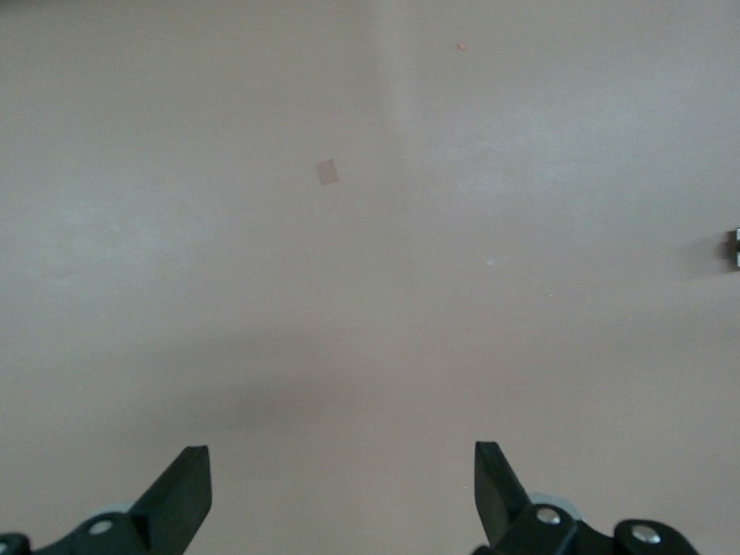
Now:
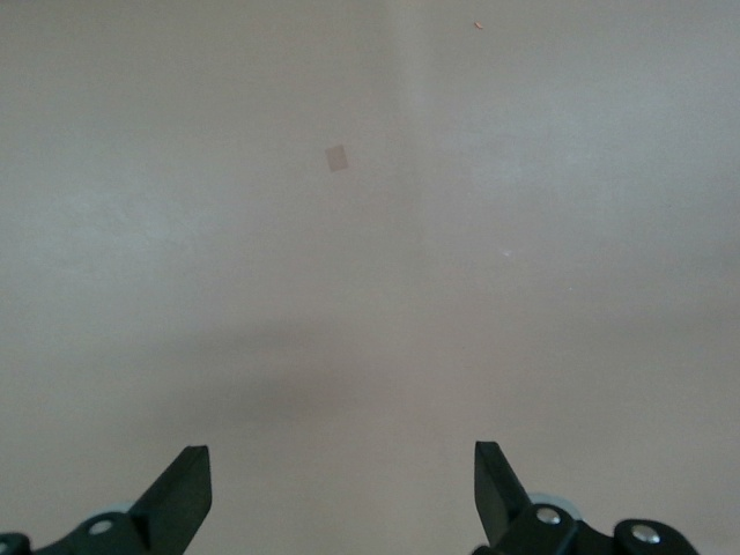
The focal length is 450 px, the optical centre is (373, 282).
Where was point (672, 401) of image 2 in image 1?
[647, 401]
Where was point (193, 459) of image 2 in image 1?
on the gripper
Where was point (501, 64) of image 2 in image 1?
[483, 83]
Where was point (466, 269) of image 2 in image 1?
[452, 278]
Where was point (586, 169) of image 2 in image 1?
[564, 182]
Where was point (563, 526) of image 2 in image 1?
on the gripper
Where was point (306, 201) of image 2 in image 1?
[298, 213]
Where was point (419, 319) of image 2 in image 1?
[407, 326]
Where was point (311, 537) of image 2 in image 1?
[304, 540]
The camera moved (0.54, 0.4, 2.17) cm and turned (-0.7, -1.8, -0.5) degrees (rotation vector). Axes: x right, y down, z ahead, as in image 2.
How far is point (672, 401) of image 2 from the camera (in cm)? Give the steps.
In image 1: (647, 401)
Lens distortion: small
With the camera's turn undone = (647, 401) rotated by (0.7, 1.8, 0.5) degrees = (665, 400)
Shift in x = 665 − 672 = -7 px, too small to triangulate
Depth ≈ 57.6 cm
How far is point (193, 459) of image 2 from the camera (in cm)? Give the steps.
In image 1: it moves with the camera, so can't triangulate
Depth ≈ 14.2 cm
